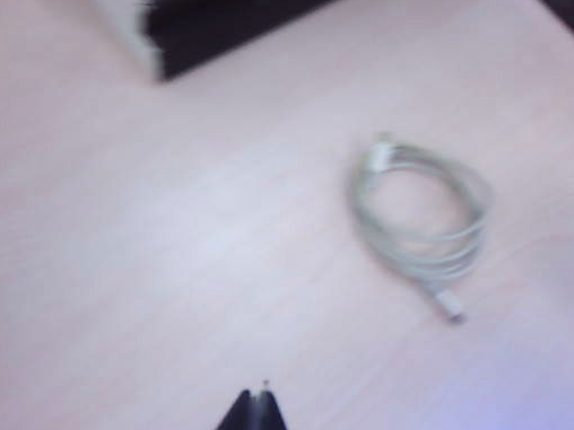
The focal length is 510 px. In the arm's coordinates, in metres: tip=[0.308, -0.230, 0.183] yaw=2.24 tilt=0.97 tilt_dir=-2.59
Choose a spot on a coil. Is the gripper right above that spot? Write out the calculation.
Coil: pixel (424, 217)
Spot straight below the gripper: (223, 428)
Offset right in the image ≈ 0.106 m
Offset up in the image ≈ 0.116 m
Image right, in the arm's axes = (cos(yaw), sin(yaw)) = (cos(2.24), sin(2.24)) = (-0.620, 0.784)
Image up, in the arm's axes = (-sin(yaw), cos(yaw)) = (-0.784, -0.620)
Move = offset right * image right + offset up * image up = 0.106 * (-0.620, 0.784) + 0.116 * (-0.784, -0.620) = (-0.157, 0.011) m
Goal = tip + move = (0.308, -0.230) + (-0.157, 0.011) = (0.151, -0.219) m
Length of the move = sqrt((-0.157)^2 + 0.011^2) = 0.157 m
Lined up (within 0.02 m)? 0.157 >= 0.02, so no
